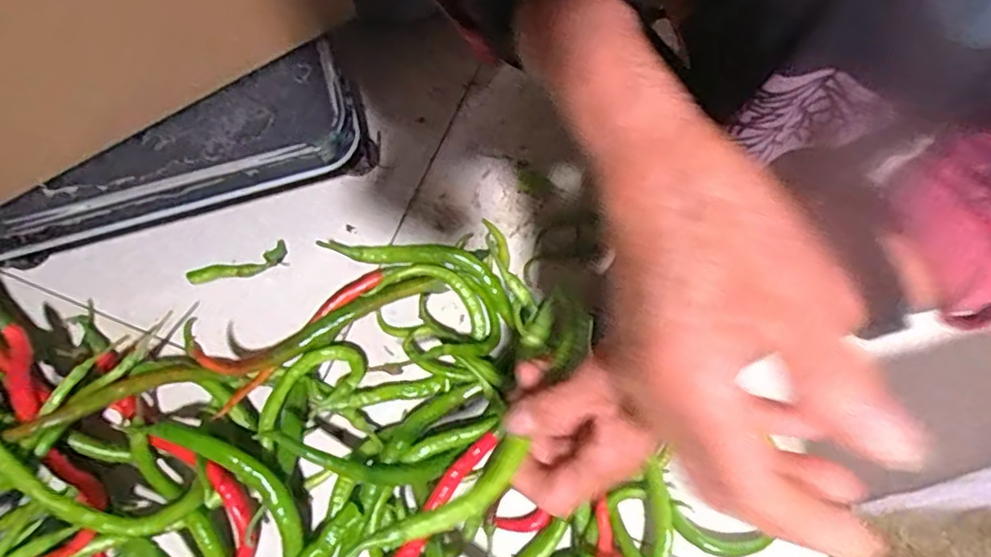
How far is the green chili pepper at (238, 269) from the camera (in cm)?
56.9
